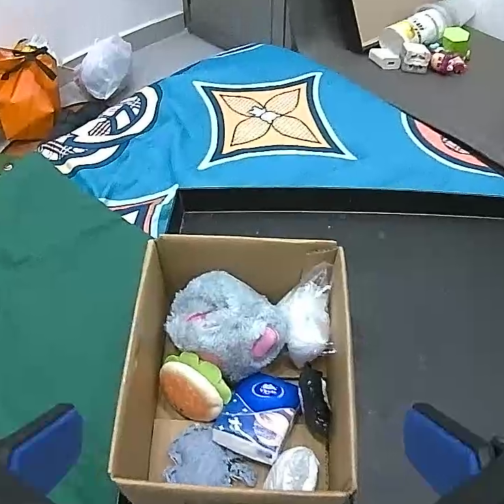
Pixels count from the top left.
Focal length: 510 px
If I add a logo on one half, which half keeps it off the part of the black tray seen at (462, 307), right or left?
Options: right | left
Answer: left
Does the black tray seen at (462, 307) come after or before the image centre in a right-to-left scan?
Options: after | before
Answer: before
